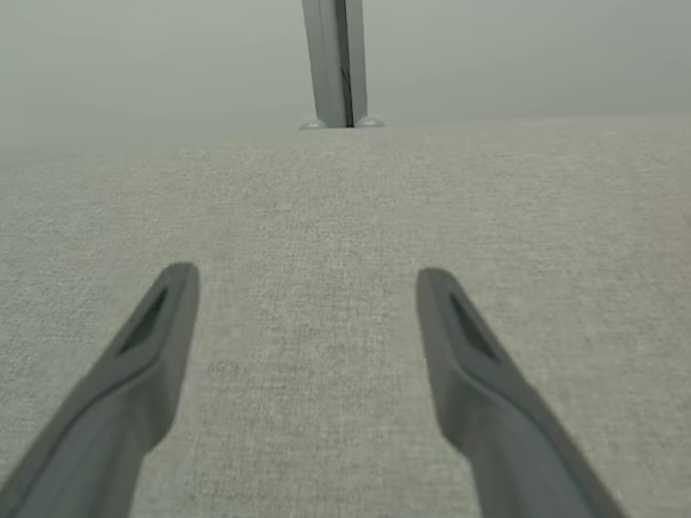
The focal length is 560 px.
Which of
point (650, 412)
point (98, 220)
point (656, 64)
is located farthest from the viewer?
point (656, 64)

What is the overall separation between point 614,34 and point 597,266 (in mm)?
471

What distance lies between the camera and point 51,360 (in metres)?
0.21

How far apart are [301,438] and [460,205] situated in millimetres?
152

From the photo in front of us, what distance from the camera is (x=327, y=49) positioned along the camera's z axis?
0.64m

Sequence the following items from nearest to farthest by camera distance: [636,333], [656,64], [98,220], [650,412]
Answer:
1. [650,412]
2. [636,333]
3. [98,220]
4. [656,64]

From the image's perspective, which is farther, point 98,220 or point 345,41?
point 345,41

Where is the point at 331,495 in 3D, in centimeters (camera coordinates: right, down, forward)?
(-0.4, 6.8, 16.2)

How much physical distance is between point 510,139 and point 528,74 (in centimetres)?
32.4

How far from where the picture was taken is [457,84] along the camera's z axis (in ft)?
2.13

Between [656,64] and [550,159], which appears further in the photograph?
[656,64]

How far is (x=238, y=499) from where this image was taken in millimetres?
162

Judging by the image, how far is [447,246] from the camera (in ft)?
0.83

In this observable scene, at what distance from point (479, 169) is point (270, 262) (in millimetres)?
139

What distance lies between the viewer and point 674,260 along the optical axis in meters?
0.24

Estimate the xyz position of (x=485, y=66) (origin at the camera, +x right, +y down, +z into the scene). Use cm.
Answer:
(15.7, -21.8, 63.2)

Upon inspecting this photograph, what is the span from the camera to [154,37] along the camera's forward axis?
2.112 feet

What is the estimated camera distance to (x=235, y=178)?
33.0 cm

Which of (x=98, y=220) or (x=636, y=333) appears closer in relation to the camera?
(x=636, y=333)

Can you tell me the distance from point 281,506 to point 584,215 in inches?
7.58

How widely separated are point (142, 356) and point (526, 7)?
62.2cm

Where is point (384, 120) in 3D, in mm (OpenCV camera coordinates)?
(47, -171, 683)

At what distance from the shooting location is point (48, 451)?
0.07 metres
